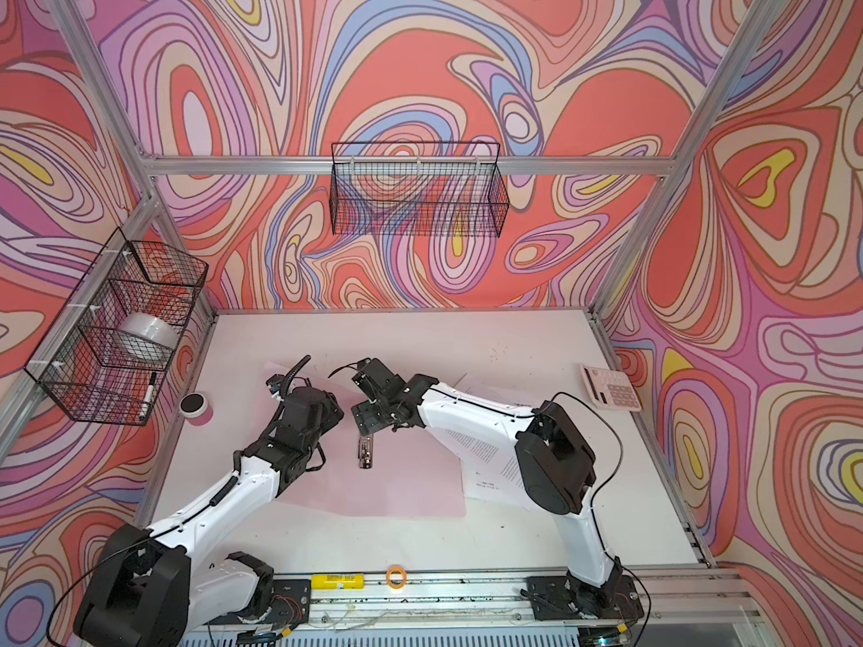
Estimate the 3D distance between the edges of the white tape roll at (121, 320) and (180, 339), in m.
0.116
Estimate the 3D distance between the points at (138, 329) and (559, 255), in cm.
105.2
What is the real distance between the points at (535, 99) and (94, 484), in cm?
117.9
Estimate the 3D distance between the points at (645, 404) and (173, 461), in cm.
117.9
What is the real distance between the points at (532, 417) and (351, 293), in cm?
79.8
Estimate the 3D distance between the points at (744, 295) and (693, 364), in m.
0.184
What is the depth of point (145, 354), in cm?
73.9
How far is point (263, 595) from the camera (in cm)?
65.3
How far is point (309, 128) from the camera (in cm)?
89.0
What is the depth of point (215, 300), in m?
1.233
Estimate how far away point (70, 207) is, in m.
0.727
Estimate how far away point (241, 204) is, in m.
1.014
